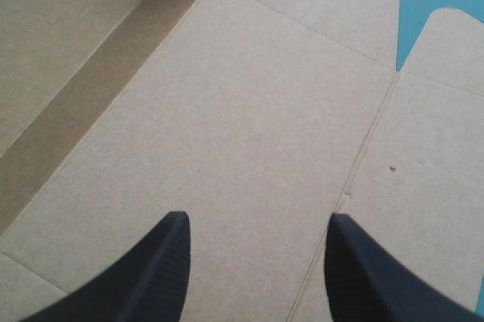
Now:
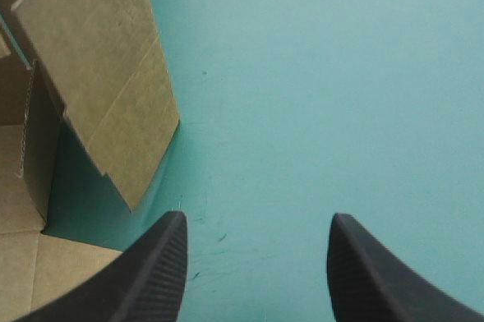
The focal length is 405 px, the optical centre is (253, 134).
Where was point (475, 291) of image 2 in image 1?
out of view
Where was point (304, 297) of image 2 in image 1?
hidden
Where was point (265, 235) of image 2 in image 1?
hidden
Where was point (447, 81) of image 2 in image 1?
out of view
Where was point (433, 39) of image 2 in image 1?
out of view
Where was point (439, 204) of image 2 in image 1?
out of view
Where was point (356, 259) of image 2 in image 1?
on the gripper
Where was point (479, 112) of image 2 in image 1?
out of view
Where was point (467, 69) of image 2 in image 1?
out of view
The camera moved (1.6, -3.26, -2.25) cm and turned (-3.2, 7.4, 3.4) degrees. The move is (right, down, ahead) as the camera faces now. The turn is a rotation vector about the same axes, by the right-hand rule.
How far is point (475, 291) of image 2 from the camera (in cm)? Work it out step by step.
Match in image 1: out of view, so can't triangulate
Depth by eye ≈ 30.2 cm
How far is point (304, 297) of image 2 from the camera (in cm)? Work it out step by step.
Match in image 1: hidden, so can't triangulate
Depth by eye ≈ 29.6 cm
